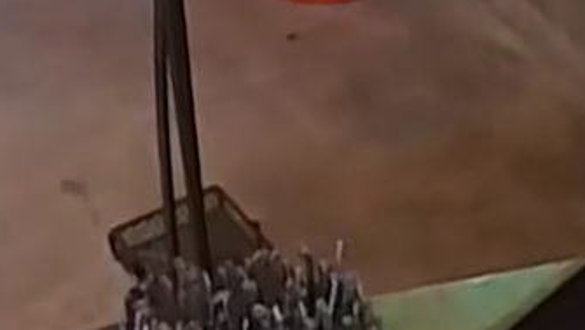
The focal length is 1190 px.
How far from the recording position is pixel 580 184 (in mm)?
1999

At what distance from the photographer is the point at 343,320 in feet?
1.725

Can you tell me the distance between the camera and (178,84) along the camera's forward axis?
110.4 cm

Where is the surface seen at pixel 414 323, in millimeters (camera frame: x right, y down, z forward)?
(73, 96, 729)

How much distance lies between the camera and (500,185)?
6.414ft

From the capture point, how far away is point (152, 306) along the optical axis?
0.525 metres

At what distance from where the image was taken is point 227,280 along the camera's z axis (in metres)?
0.544

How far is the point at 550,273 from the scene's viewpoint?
76.4cm

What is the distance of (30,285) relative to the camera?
5.800ft

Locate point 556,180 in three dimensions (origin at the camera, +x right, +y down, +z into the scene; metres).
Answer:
(0.439, 0.025, 2.014)

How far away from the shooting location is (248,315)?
1.729 ft
